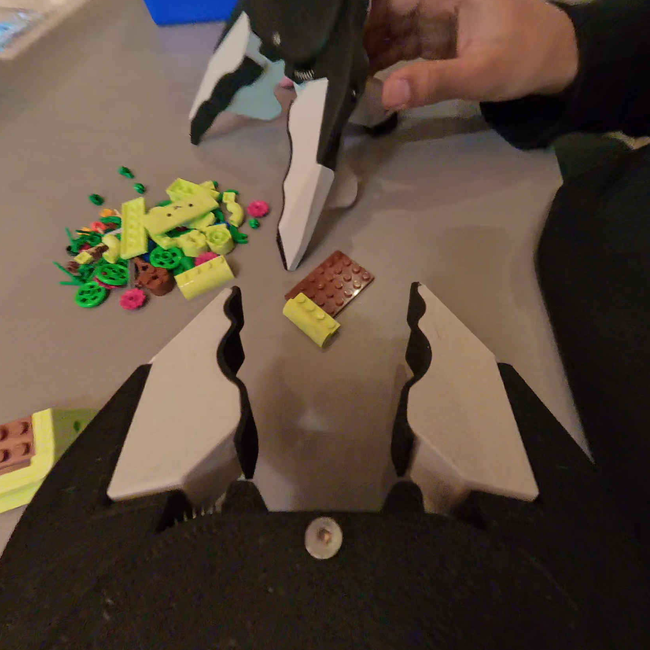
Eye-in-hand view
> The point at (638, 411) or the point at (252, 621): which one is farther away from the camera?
point at (638, 411)
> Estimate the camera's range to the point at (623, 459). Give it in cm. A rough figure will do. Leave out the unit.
13
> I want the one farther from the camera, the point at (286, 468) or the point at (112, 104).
point at (112, 104)
